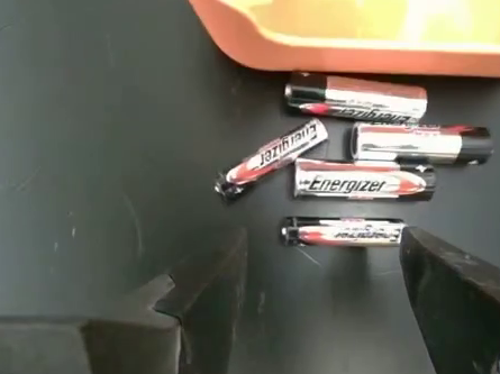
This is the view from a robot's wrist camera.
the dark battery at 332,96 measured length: 2 inches
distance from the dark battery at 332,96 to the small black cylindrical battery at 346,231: 2 inches
